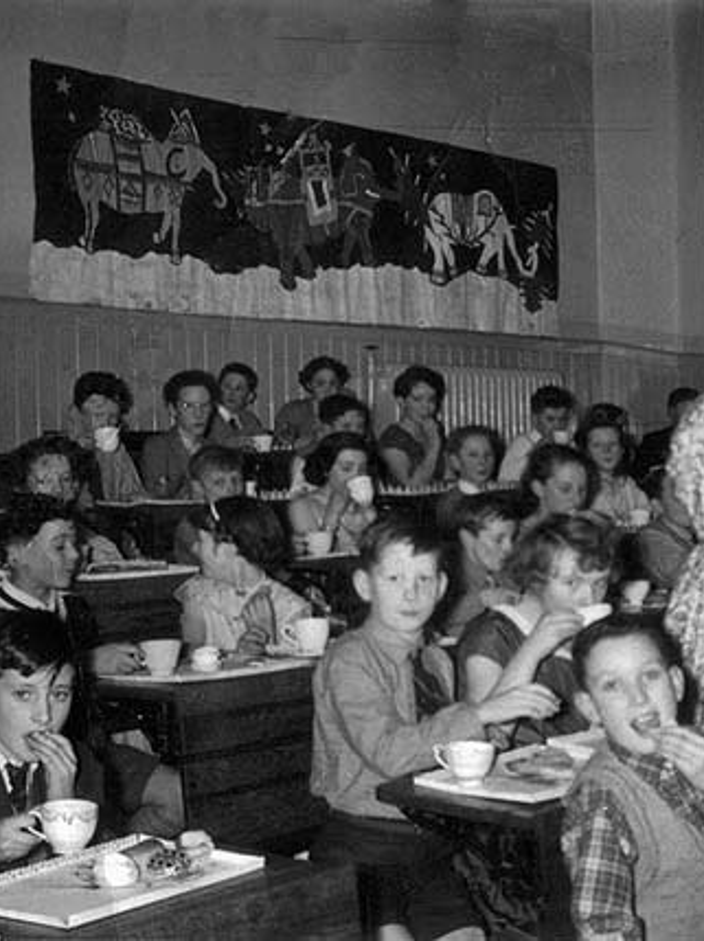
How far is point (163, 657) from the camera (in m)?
4.223
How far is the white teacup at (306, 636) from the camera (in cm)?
461.1
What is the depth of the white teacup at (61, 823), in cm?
253.1
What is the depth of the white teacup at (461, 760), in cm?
299.2
